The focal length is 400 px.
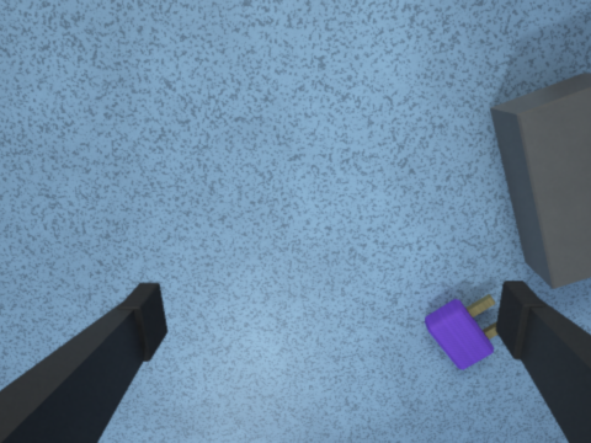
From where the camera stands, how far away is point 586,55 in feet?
0.675

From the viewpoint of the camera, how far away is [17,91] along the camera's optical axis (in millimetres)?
236

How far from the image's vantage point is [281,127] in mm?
232

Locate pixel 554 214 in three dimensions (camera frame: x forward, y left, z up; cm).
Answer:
(20.1, -13.6, 0.4)

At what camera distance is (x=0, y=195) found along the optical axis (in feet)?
0.851

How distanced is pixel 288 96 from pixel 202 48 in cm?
5.1

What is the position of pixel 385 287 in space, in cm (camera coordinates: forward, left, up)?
(26.4, -6.1, -4.4)

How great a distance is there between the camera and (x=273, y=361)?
29.1cm

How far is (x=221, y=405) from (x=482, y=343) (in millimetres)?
194

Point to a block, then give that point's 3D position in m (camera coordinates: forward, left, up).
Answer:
(573, 177), at (0.194, -0.141, 0.022)

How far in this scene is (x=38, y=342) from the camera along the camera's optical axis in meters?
0.297

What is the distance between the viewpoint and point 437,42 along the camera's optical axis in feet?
0.688

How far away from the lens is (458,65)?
0.213 metres

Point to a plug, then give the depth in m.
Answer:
(462, 331), 0.253 m

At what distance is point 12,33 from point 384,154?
0.684ft

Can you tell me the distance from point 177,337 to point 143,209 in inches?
3.72
